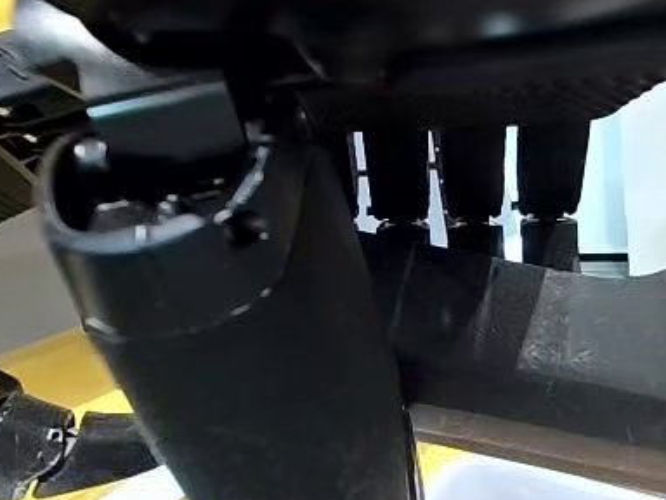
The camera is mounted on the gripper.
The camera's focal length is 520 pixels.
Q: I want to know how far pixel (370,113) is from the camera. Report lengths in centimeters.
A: The depth is 7.5cm.
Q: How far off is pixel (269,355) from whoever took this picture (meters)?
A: 0.068m from the camera.
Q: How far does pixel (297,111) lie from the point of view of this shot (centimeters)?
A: About 6.6cm.
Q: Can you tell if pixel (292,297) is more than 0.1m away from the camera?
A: No.
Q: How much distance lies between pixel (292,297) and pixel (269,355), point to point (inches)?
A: roughly 0.3in
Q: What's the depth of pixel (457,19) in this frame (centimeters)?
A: It's roughly 5.5cm from the lens.
